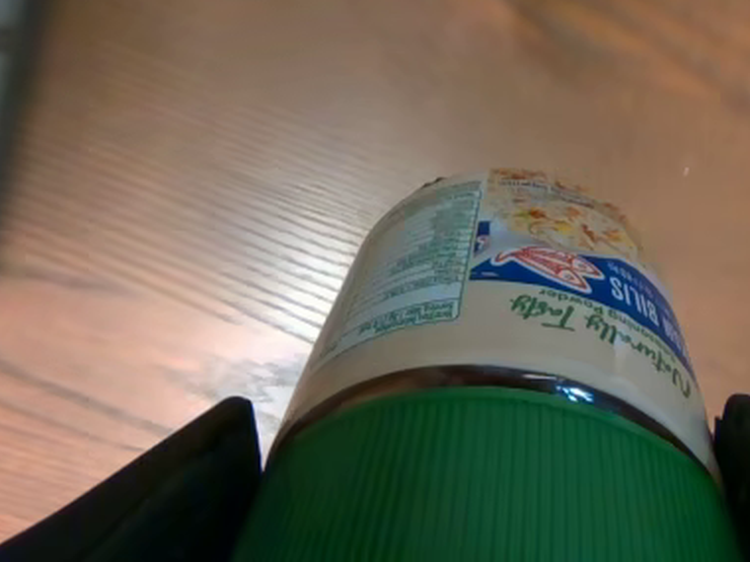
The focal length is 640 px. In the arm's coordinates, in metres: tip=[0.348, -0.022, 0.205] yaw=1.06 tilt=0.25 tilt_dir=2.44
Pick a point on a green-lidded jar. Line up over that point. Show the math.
Green-lidded jar: at (492, 436)
Spot straight below the gripper: (449, 180)
Offset right in the picture ≈ 0.001 m
Offset up in the picture ≈ 0.014 m, after correcting for the viewing angle (in raw pixels, the point is below the landing spot)
Picture right, in the arm's axes = (cos(yaw), sin(yaw)) = (cos(1.06), sin(1.06)) = (0.489, 0.872)
Picture up, in the arm's axes = (-sin(yaw), cos(yaw)) = (-0.872, 0.489)
Move = offset right × picture right + offset up × picture up = 0.001 × (0.489, 0.872) + 0.014 × (-0.872, 0.489) = (-0.012, 0.008) m
New position = tip + move = (0.348, -0.022) + (-0.012, 0.008) = (0.336, -0.014) m
Distance to move = √((-0.012)² + 0.008²) = 0.014 m
Lined up before moving (within 0.02 m)? 0.014 < 0.02, so yes
